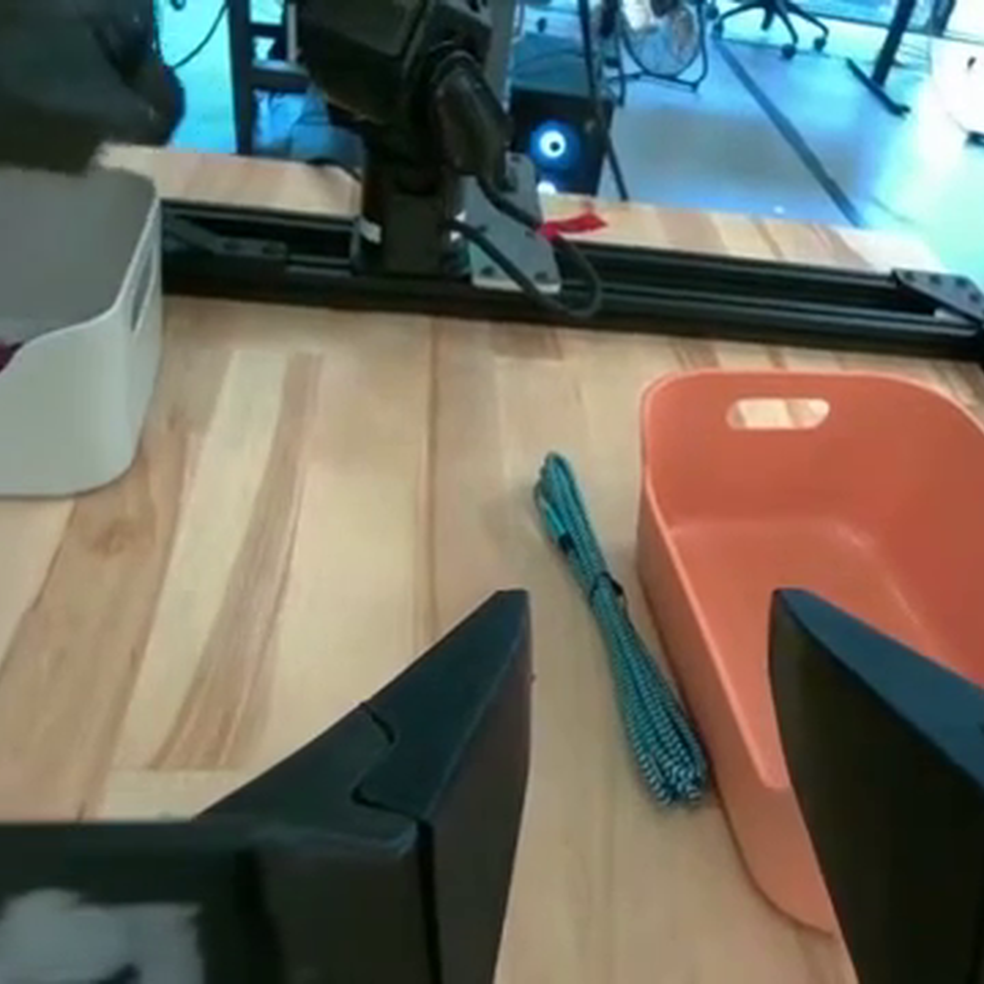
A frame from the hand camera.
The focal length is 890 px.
Query: Tell me the distance from the viewpoint to the orange bin at [867, 504].
a. 0.225 meters
b. 0.403 meters
c. 0.126 meters
Result: b
Query: With respect to the gripper, is the orange bin at [867, 504] located on the left or on the right?
a. left
b. right
Result: b
